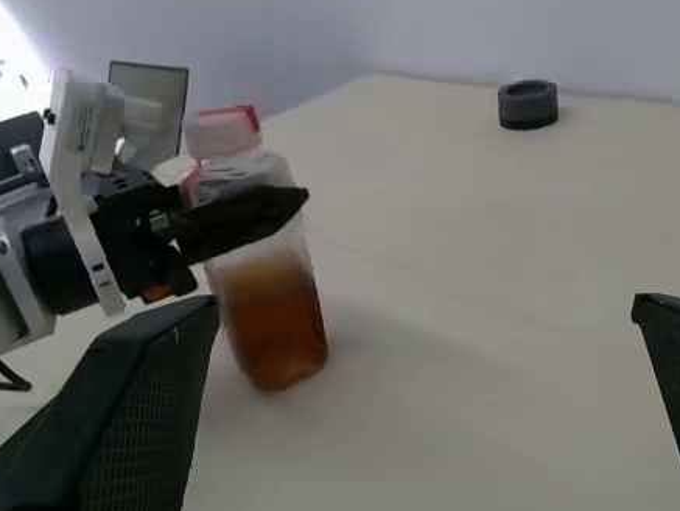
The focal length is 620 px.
the amber drink at (273, 323) depth estimate (centimetres)	34.5
distance the spot at pixel (299, 197) to the spot at pixel (212, 226) (centimetres)	4.7
depth to the spot at pixel (164, 273) (centimetres)	30.8
measured depth of the spot at pixel (434, 324) (centimetres)	39.2
the spot at pixel (341, 100) observed depth (centimetres)	85.9
lens-to-spot at pixel (212, 226) distance (centimetres)	30.2
lens-to-spot at pixel (251, 170) distance (centimetres)	30.9
